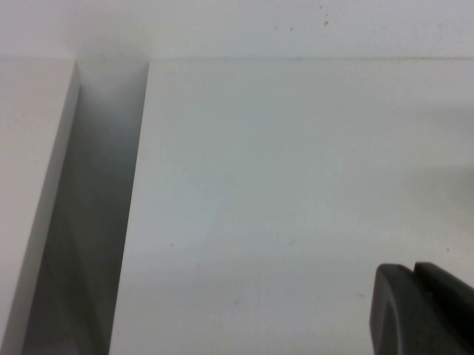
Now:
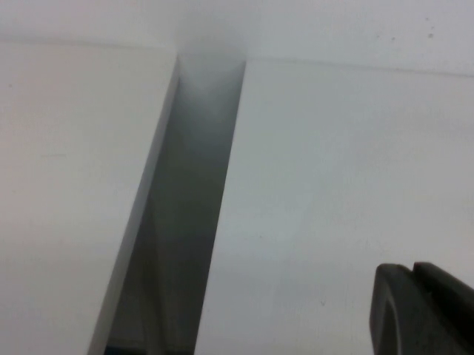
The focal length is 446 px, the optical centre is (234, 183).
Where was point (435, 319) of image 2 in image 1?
on the gripper
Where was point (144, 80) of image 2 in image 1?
[39, 92]
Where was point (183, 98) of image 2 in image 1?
[88, 107]
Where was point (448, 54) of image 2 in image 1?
[345, 39]
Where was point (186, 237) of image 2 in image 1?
[114, 249]
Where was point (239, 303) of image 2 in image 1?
[151, 318]
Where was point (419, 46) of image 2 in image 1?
[316, 33]
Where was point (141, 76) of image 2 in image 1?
[35, 88]
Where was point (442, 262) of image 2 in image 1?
[350, 245]
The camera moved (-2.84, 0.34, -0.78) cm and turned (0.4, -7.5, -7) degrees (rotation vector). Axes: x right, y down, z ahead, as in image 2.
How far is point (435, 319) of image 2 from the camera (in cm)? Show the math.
In image 1: it moves with the camera, so can't triangulate
Depth by eye ≈ 8.2 cm
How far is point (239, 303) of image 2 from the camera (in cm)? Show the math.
In image 1: (151, 318)
Lens distortion: small
Corrected for the turn = (151, 318) rotated by (-0.4, 7.5, 7) degrees = (194, 312)
Parallax in x = 194 - 239 = -45 px
Pixels from centre = 194 - 234 = -40 px
Depth = (focal length × move right - pixels from centre × move ahead) / parallax = (446 × (-2.84) - (-40) × (-0.78)) / (-45) = (-1266.64 - 31.2) / (-45) = -1297.84 / (-45) = 28.8 cm
